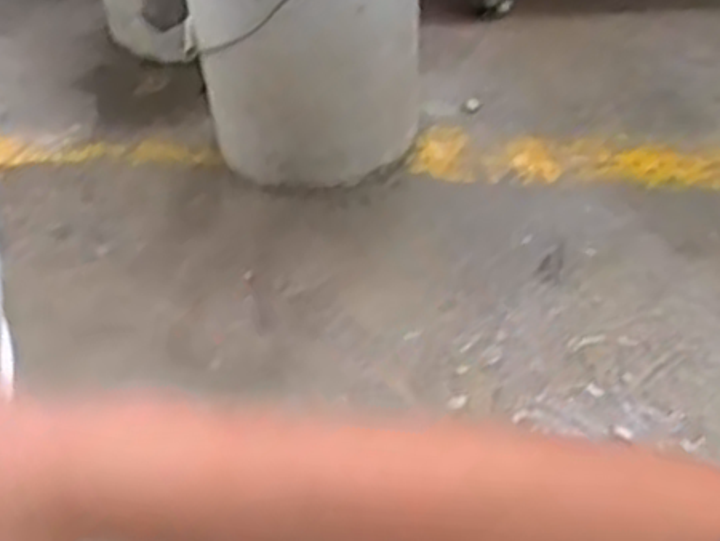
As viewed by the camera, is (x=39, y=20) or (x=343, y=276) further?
(x=39, y=20)

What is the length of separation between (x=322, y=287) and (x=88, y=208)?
36.5cm

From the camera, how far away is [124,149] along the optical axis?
1558mm

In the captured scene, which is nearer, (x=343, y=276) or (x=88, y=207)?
(x=343, y=276)

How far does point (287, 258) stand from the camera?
136.3cm

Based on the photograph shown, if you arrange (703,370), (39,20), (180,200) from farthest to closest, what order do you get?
(39,20) > (180,200) > (703,370)

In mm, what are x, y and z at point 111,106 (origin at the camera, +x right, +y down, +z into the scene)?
(-385, -253, 1693)

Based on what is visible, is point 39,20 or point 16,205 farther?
point 39,20

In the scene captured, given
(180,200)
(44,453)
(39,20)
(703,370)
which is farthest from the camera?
(39,20)

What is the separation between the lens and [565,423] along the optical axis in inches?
45.72

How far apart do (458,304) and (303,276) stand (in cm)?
19.5

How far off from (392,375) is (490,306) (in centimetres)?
15.0

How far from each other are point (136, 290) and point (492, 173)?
49.2cm

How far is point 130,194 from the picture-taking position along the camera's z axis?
4.896 feet

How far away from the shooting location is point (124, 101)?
5.539ft

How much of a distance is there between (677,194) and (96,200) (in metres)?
0.765

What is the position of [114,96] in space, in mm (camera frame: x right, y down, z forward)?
(-381, -269, 1697)

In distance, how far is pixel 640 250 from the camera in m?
1.352

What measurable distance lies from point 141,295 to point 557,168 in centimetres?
57.1

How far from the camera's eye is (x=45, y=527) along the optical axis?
12.87 inches

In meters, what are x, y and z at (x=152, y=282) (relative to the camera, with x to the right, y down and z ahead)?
(-0.254, 0.014, 1.353)

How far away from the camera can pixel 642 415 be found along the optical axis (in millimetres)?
1158

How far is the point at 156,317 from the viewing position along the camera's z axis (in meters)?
1.304
